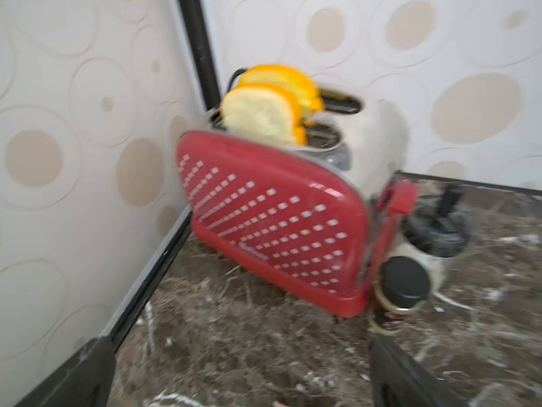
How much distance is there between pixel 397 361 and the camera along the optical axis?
0.277 ft

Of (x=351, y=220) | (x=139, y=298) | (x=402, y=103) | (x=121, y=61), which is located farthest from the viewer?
(x=402, y=103)

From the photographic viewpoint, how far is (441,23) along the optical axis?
375 mm

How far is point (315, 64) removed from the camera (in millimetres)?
450

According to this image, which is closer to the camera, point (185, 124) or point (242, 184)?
point (242, 184)

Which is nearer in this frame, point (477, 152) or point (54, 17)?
point (54, 17)

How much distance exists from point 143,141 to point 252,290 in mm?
271

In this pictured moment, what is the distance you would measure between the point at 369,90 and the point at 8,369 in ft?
1.981

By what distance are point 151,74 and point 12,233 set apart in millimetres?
275

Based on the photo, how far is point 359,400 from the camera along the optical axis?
0.284m

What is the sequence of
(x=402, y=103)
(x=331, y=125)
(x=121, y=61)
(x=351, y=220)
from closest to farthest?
1. (x=351, y=220)
2. (x=331, y=125)
3. (x=121, y=61)
4. (x=402, y=103)

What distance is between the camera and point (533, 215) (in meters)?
0.422

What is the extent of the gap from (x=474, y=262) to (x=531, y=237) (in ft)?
0.297

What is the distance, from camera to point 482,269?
371 millimetres

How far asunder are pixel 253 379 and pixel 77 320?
0.821 ft

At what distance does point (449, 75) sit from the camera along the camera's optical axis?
1.356 ft

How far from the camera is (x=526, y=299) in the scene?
345 millimetres

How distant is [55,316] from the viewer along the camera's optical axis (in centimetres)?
30.2

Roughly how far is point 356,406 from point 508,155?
1.410 feet

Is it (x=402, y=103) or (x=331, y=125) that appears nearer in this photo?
(x=331, y=125)

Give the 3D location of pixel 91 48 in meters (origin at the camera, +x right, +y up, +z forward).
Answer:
(-0.217, 0.175, 0.289)

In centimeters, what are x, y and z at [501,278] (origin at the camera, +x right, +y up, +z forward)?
(27.9, -8.6, 36.1)

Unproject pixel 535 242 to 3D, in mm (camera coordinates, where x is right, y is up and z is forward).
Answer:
(343, -48, 393)
